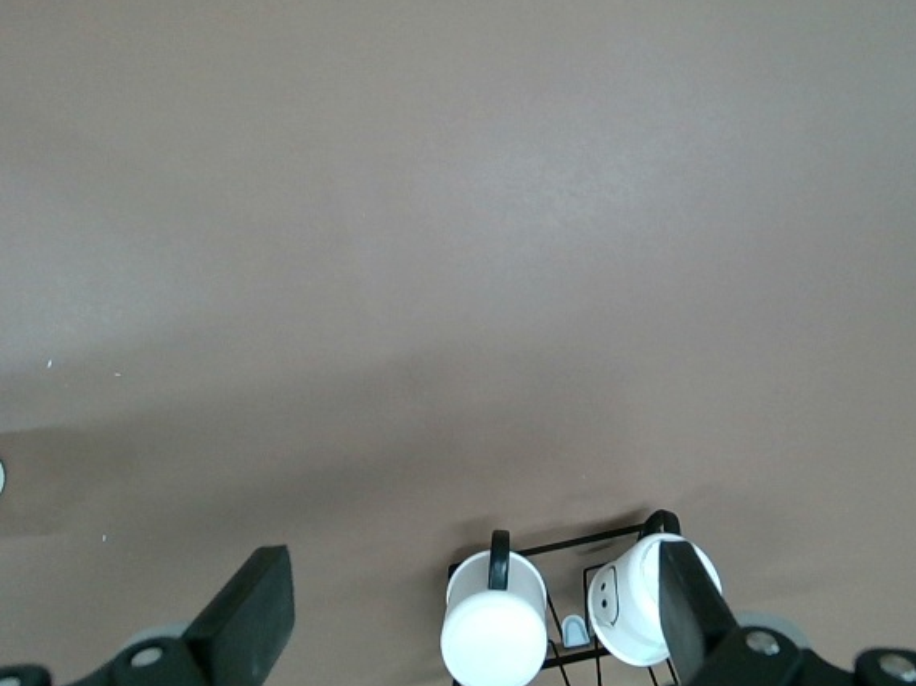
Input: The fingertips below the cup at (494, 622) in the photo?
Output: no
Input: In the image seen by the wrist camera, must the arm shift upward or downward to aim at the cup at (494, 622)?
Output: down
